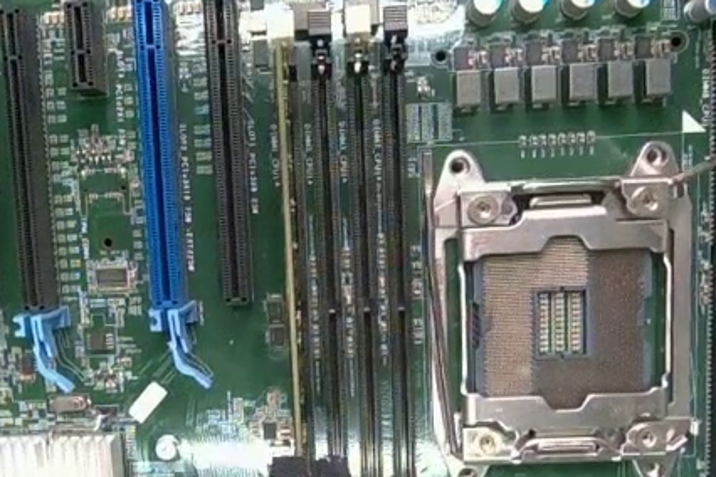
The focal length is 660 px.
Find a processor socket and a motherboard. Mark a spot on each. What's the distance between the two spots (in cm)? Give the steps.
Processor socket: pixel (563, 276), depth ≈ 19.5 cm
Motherboard: pixel (325, 141), depth ≈ 19.8 cm
Difference across the image ≈ 8.1 cm
Depth difference = 19.8 - 19.5 = 0.3 cm
Straight-line distance = √(difference across the image² + depth difference²) = √(8.1² + 0.3²) = 8.1 cm
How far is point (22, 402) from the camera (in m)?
0.214
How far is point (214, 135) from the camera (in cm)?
19.9
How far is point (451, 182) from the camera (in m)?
0.196
